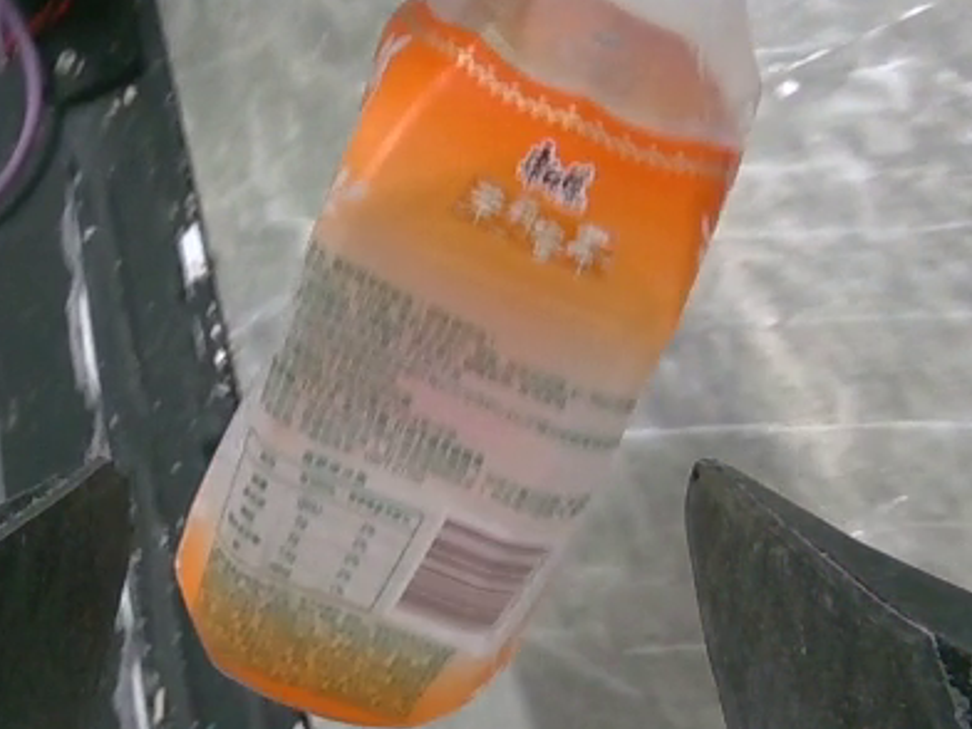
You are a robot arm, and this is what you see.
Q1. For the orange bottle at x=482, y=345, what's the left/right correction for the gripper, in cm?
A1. 1.1 centimeters to the right.

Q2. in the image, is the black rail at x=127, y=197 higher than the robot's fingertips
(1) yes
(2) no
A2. 1

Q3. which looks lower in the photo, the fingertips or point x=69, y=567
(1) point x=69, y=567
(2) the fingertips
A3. 1

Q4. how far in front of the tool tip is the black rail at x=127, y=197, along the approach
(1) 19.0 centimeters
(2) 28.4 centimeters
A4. 2

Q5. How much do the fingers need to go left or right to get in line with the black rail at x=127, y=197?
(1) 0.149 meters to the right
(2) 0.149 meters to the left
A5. 2

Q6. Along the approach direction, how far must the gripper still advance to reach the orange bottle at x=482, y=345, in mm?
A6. 14 millimeters.

